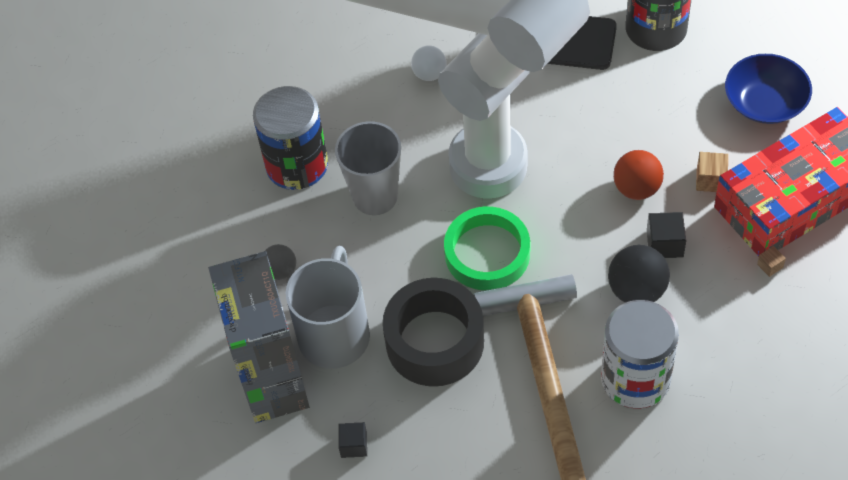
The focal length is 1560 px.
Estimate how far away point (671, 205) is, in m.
1.776
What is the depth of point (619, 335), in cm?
156.7
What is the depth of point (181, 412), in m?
1.672
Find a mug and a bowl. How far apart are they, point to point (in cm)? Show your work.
Mug: at (325, 302), depth ≈ 171.9 cm
Bowl: at (768, 88), depth ≈ 185.0 cm
Offset in the image plane ≈ 57.5 cm
Depth offset = 185.0 - 171.9 = 13.1 cm
Straight-line distance = √(offset in the image plane² + depth offset²) = √(57.5² + 13.1²) = 59.0 cm
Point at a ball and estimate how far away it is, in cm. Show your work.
Pixel: (638, 174)
Edge pixels: (613, 175), (663, 175)
Span in pixels = 663 - 613 = 50 px
True span ≈ 5.6 cm
Distance from the camera = focal length × true span / span in pixels = 1560 × 5.6 / 50 = 174.7 cm
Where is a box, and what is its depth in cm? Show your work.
Pixel: (788, 185)
Edge pixels: (771, 145), (818, 225)
Span in pixels = √((818 - 771)² + (225 - 145)²) = 93 px
True span ≈ 10.4 cm
Distance from the camera = focal length × true span / span in pixels = 1560 × 10.4 / 93 = 174.5 cm
